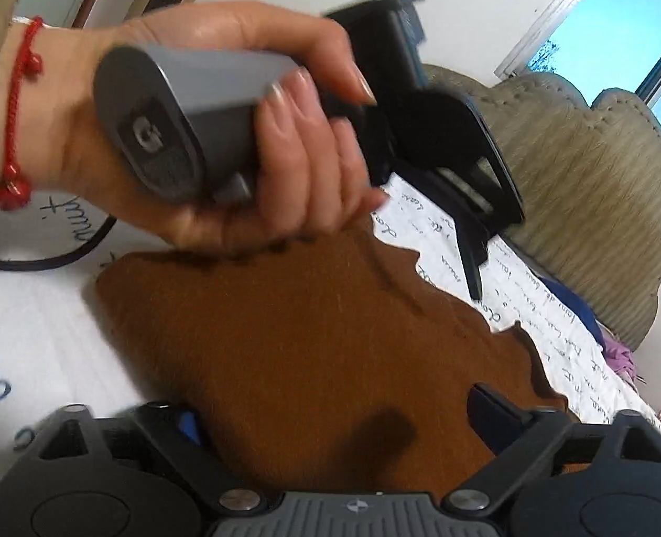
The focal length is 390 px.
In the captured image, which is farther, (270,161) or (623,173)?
(623,173)

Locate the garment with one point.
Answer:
[298,342]

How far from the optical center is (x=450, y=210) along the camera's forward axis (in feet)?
0.64

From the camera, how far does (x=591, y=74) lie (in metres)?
0.99

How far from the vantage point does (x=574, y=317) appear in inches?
21.82

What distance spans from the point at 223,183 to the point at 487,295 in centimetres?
36.5

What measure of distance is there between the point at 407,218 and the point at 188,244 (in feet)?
1.04

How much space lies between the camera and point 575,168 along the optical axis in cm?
108.6

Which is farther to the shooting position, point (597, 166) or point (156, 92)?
point (597, 166)

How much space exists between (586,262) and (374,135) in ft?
4.98

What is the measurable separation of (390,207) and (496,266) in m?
0.22

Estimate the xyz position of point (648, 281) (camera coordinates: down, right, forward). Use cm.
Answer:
(3.7, 152.8, 142.4)

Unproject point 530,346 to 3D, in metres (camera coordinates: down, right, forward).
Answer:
(0.070, 0.183, 0.320)

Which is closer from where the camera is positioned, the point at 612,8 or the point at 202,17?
the point at 202,17

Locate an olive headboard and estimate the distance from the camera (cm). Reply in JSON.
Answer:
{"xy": [597, 195], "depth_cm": 114.8}

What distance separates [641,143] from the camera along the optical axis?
1037 mm

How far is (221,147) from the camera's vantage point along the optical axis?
0.09 m

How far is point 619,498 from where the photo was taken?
0.04 meters

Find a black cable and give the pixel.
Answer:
(46,262)

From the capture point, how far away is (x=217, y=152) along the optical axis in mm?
93
